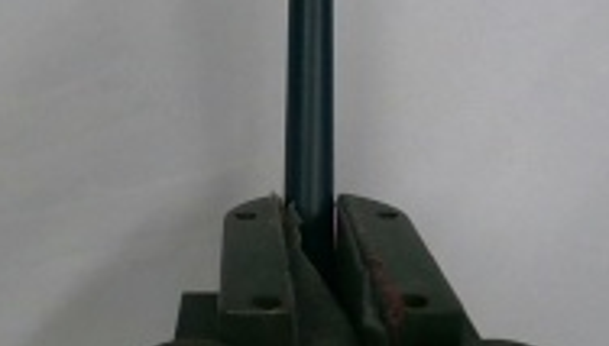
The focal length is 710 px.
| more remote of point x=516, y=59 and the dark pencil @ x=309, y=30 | point x=516, y=59 |
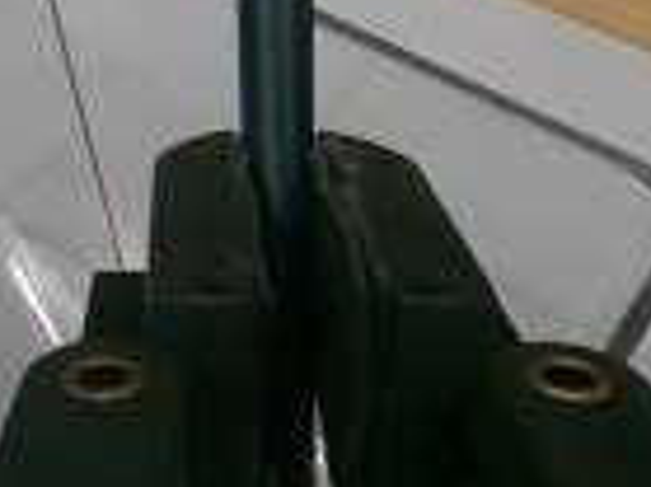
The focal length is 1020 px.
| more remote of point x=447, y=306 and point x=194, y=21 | point x=194, y=21 |
